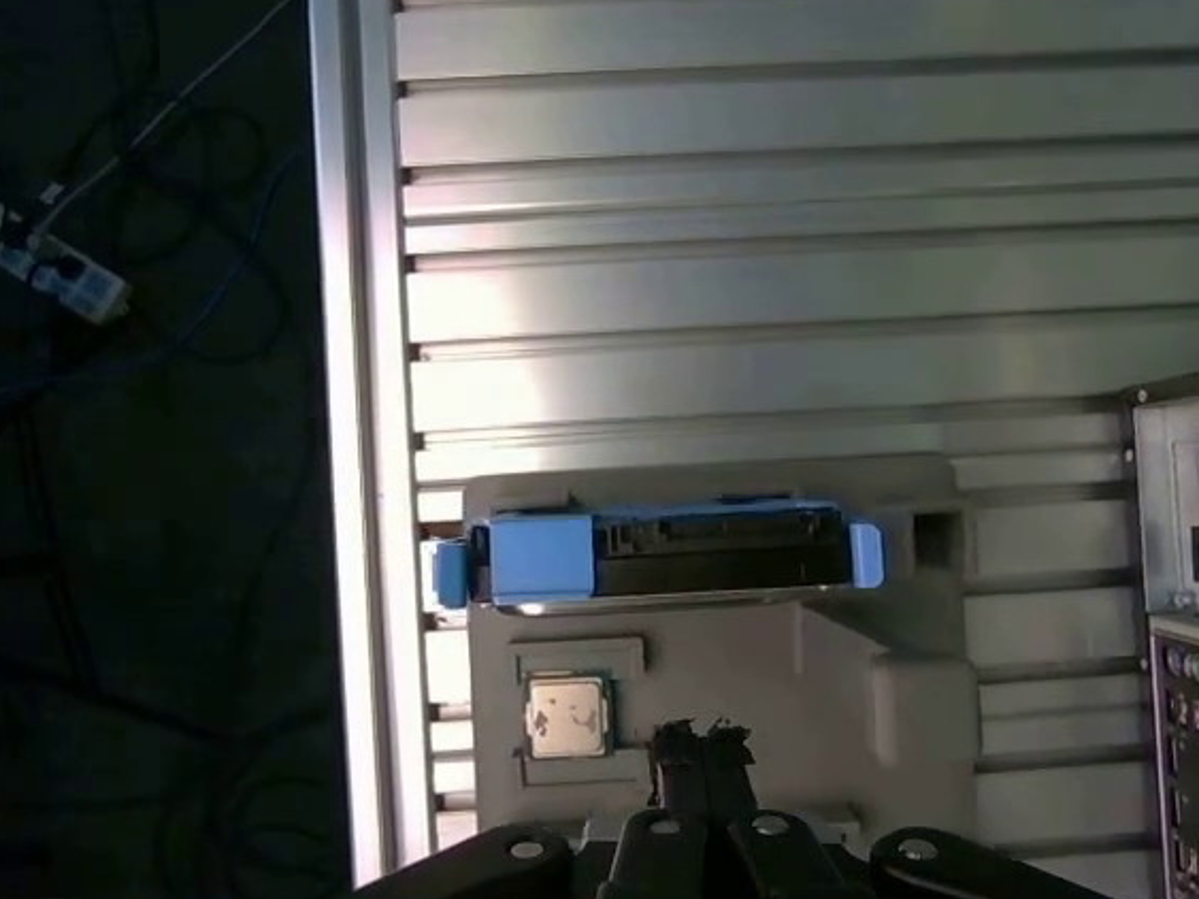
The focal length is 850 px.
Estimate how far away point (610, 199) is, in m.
0.375
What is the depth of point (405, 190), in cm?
37.2
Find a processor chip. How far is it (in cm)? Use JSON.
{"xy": [567, 706], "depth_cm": 34.9}
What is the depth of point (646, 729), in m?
0.363
